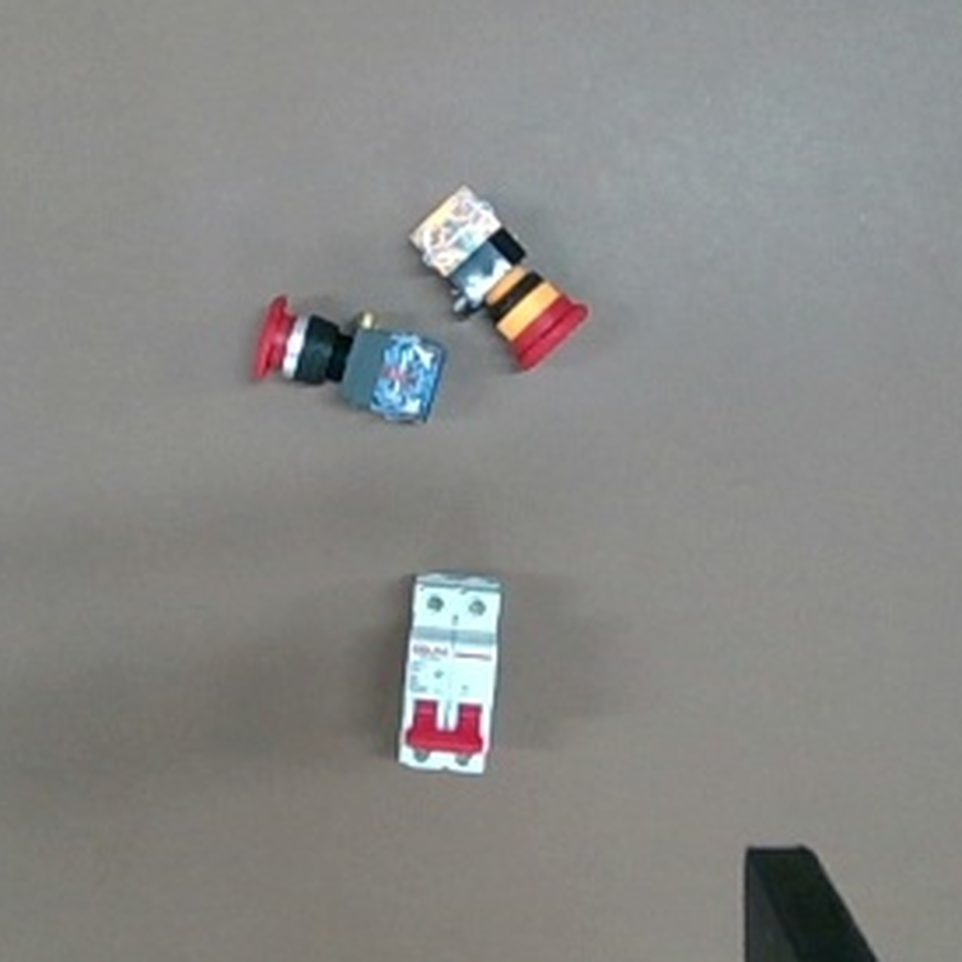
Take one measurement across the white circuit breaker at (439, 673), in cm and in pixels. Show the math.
Physical size: about 3.6 cm
Opposite edges: (403, 670), (494, 678)
Apparent size = sqrt((494 - 403)^2 + (678 - 670)^2) = 91 px
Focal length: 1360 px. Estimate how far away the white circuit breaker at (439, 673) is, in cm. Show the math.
Depth = focal length * physical size / apparent size = 1360 * 3.6 / 91 = 53.8 cm
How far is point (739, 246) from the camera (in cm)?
58.9
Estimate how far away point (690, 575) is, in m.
0.598
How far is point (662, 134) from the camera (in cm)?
58.6
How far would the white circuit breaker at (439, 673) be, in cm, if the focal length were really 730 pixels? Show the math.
Depth = focal length * physical size / apparent size = 730 * 3.6 / 91 = 28.9 cm
